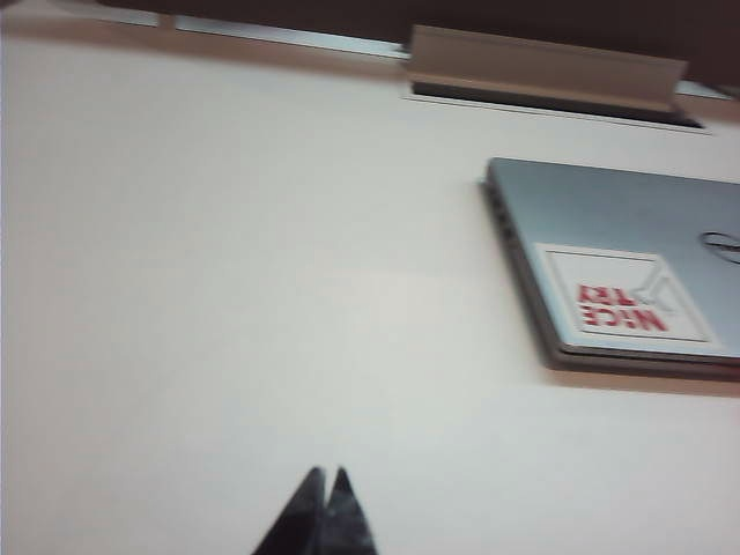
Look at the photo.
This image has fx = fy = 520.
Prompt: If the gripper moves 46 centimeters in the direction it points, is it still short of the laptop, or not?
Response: no

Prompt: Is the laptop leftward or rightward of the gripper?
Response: right

